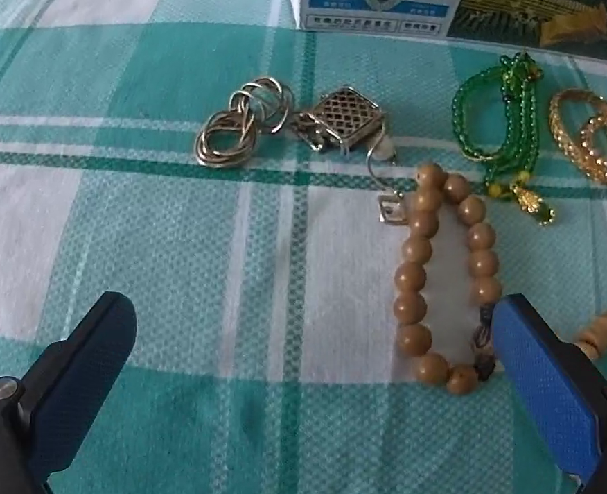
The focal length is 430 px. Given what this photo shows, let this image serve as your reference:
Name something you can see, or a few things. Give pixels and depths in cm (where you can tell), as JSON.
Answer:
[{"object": "metal pendant", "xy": [347, 125], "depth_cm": 16.8}, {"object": "green bead necklace", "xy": [506, 132]}, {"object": "round-bead wooden bracelet", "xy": [444, 278]}]

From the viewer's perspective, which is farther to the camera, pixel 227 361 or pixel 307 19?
pixel 307 19

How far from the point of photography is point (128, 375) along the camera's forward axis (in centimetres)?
13.2

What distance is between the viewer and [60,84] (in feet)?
0.590

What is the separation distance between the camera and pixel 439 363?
0.439 feet

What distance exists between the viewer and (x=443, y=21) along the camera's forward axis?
0.671 feet

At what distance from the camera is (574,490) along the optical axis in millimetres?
122

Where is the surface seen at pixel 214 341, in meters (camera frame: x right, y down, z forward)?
(-0.030, 0.032, 0.140)

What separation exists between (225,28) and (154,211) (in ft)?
0.370

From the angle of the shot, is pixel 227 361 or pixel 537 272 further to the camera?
pixel 537 272

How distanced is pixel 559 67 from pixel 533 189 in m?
0.110

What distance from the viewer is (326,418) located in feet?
0.435

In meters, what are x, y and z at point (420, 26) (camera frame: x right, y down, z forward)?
(0.065, -0.120, 0.207)

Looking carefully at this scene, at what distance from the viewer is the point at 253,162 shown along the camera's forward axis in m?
0.171

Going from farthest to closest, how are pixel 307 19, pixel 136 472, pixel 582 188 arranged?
1. pixel 307 19
2. pixel 582 188
3. pixel 136 472

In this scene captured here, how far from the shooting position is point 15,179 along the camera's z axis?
0.513 ft

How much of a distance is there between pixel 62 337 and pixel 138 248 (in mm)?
45

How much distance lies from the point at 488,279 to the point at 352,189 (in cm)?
6.4
